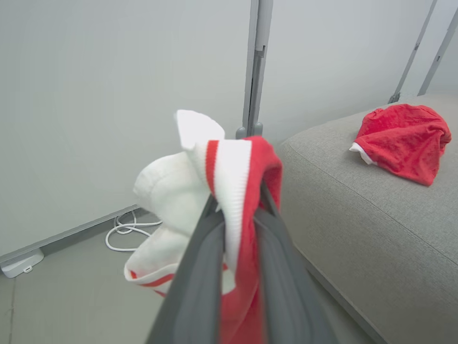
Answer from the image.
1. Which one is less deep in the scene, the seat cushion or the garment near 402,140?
The seat cushion
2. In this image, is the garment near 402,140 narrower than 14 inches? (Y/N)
Y
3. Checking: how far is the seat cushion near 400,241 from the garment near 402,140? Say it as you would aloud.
Seven inches
